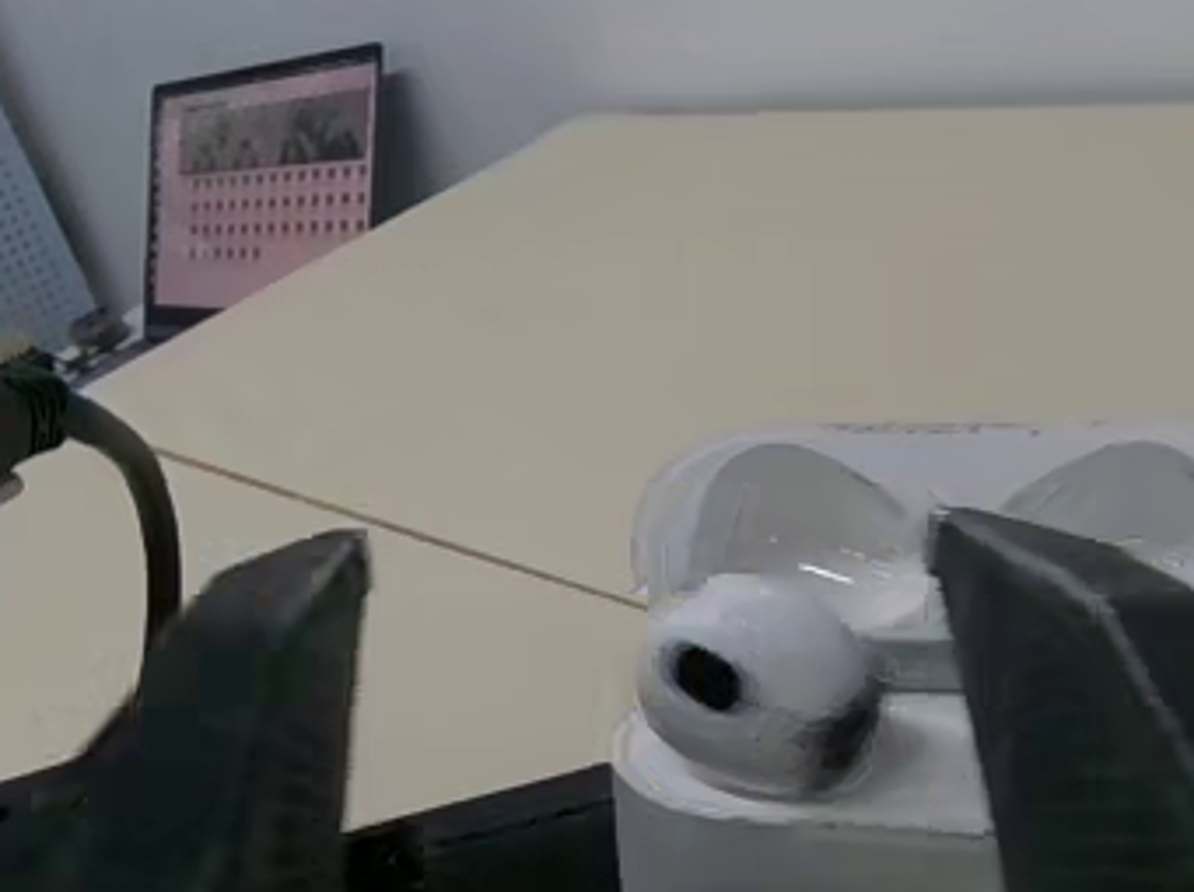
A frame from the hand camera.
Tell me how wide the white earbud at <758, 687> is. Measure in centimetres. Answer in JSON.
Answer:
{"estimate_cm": 1.7}
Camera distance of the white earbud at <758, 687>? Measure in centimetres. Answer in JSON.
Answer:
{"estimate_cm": 9.7}
